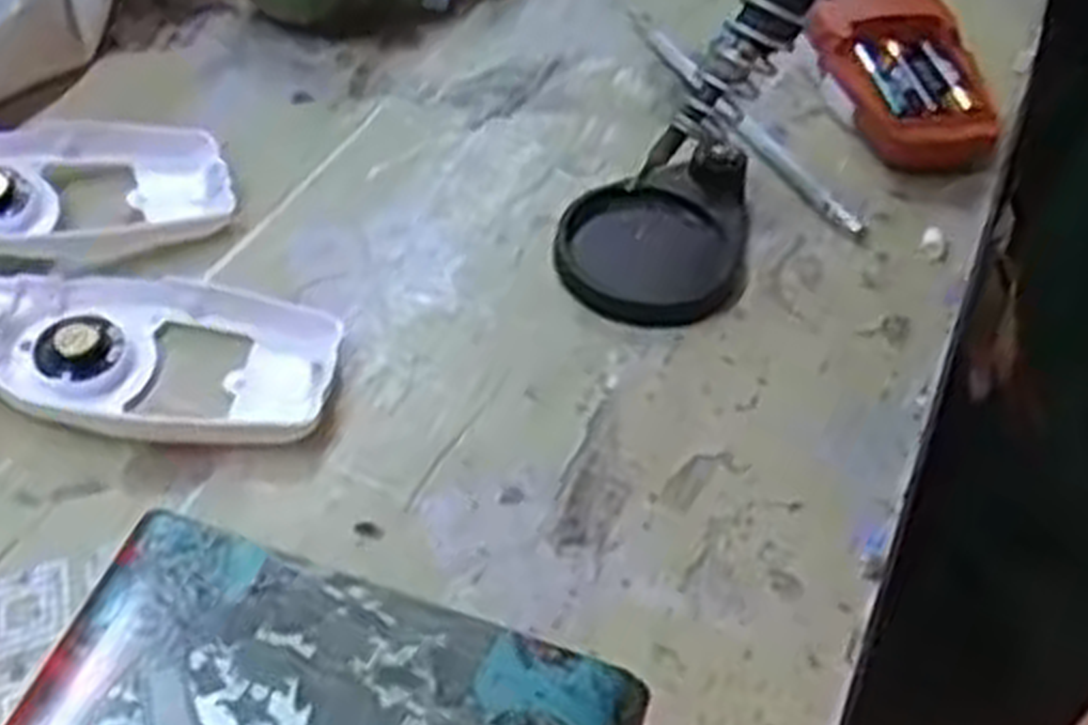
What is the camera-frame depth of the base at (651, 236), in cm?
49.5
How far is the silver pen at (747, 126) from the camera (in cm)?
55.6
